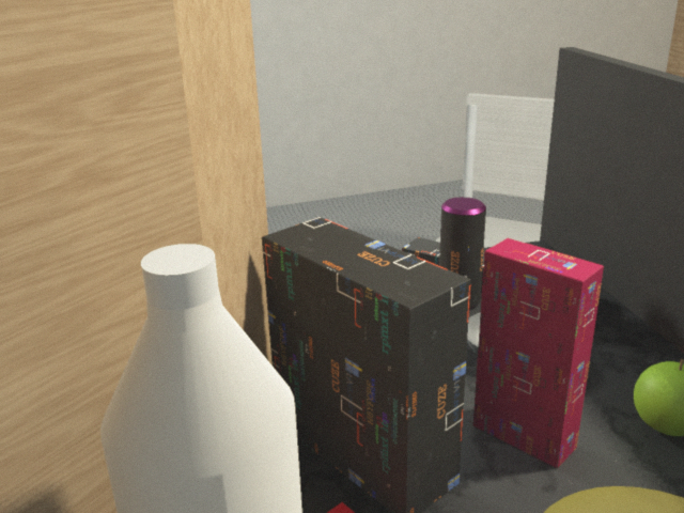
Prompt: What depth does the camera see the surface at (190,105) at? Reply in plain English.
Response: The estimated depth of the surface at (190,105) from the camera is 41.6 centimeters.

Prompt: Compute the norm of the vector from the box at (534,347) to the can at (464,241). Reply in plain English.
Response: The box at (534,347) and the can at (464,241) sit about 25.7 centimeters from each other.

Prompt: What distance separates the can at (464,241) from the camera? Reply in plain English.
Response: The camera is separated from the can at (464,241) by 82.0 centimeters.

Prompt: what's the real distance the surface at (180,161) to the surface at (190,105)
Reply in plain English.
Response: The vector from the surface at (180,161) to the surface at (190,105) has a length of 5.0 centimeters.

